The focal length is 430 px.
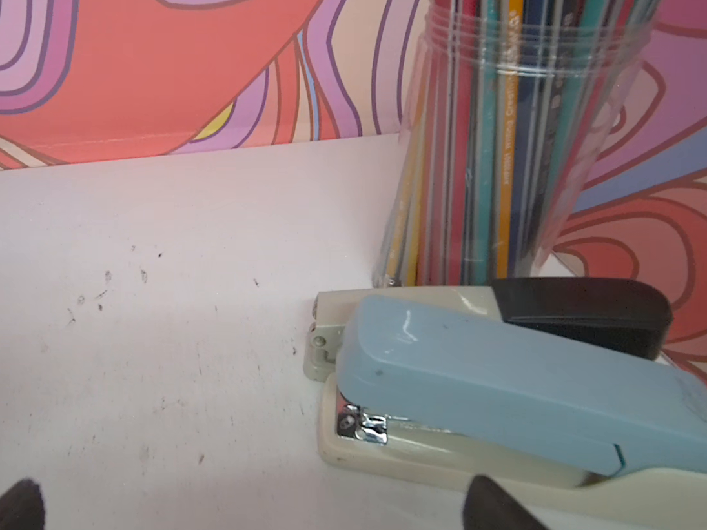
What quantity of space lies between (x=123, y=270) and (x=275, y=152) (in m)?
0.193

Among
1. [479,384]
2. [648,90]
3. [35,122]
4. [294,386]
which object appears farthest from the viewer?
[35,122]

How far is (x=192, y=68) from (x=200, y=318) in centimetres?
25.7

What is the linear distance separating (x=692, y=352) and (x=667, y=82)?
0.487ft

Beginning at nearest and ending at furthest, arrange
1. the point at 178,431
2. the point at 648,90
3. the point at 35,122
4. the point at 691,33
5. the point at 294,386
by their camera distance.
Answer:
1. the point at 178,431
2. the point at 294,386
3. the point at 691,33
4. the point at 648,90
5. the point at 35,122

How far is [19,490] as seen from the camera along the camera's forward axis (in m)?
0.077

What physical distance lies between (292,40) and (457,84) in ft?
0.898

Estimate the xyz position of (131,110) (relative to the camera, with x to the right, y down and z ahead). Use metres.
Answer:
(-0.218, -0.142, 0.387)

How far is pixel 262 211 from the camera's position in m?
0.335

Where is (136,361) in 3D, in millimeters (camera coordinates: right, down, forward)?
(-118, 49, 217)

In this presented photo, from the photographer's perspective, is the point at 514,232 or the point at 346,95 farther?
the point at 346,95

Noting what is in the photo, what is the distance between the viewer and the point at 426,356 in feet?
0.552

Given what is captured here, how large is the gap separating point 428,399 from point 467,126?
0.343ft

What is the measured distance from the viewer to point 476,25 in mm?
174

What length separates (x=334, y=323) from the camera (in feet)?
0.693

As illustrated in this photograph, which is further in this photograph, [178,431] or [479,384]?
[178,431]

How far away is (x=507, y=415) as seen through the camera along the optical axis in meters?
0.174

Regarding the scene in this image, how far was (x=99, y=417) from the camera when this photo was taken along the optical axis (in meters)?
0.190

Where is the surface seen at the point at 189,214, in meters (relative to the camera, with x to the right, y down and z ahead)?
(-0.130, -0.038, 0.322)

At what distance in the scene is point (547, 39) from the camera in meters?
0.168

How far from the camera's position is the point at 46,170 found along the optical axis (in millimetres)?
342

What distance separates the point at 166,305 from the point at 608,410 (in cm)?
21.5

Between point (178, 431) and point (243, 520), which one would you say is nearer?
point (243, 520)
